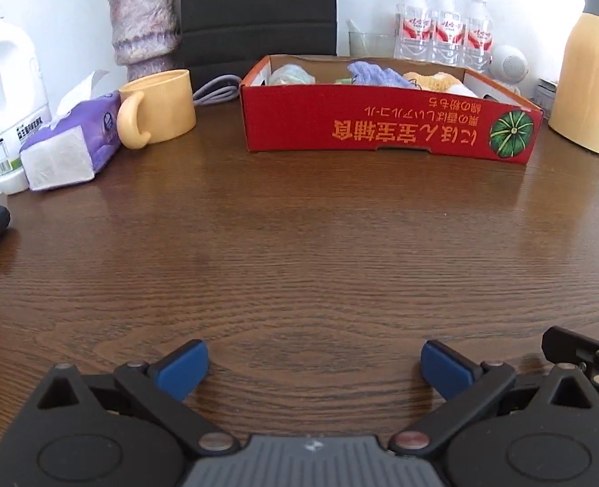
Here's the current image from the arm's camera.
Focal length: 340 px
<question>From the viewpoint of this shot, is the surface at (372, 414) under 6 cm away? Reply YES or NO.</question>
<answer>NO.</answer>
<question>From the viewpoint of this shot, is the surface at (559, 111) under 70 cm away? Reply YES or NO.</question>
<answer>YES.</answer>
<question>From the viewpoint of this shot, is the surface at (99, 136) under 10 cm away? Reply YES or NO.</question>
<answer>NO.</answer>
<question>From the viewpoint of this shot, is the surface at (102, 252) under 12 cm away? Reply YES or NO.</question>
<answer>NO.</answer>
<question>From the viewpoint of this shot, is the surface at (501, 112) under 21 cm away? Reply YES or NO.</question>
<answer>NO.</answer>
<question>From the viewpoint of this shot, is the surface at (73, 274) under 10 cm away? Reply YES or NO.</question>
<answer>NO.</answer>
